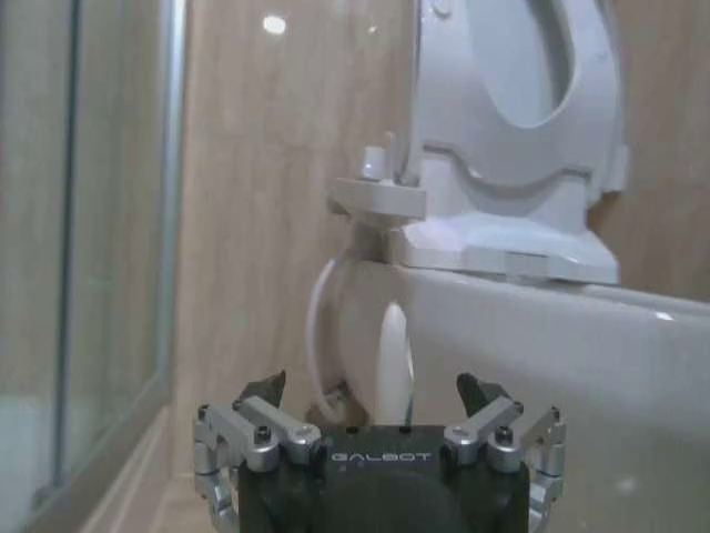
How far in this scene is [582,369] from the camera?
0.286 meters

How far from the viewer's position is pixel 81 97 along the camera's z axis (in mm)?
457

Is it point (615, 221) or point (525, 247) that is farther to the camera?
point (615, 221)

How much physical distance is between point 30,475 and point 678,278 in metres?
1.132

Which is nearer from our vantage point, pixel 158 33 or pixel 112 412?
pixel 112 412

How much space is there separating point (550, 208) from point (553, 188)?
27 mm

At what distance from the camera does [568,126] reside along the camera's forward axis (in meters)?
0.610

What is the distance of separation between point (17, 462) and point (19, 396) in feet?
0.161

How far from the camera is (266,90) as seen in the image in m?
0.797

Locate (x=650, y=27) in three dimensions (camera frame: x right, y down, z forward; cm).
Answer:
(72.5, -44.3, 87.3)

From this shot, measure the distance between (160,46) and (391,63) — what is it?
51.7cm

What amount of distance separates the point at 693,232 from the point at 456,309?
2.376 ft

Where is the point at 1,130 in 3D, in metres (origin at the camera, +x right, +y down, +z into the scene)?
(-0.328, -0.094, 0.329)

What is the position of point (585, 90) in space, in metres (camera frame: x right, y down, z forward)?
(0.393, -0.228, 0.609)

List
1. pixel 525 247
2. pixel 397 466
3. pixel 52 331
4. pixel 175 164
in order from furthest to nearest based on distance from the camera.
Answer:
1. pixel 175 164
2. pixel 525 247
3. pixel 52 331
4. pixel 397 466

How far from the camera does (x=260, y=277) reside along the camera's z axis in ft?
2.684

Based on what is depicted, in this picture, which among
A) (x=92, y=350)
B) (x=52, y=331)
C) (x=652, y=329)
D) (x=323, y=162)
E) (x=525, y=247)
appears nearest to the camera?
(x=652, y=329)

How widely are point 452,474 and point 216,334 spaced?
74.5 cm

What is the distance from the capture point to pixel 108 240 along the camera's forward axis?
0.576 metres

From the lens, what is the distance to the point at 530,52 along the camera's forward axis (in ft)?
2.251

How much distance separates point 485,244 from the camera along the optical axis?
0.589m

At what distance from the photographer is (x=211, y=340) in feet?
2.540

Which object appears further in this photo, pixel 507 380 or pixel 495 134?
pixel 495 134
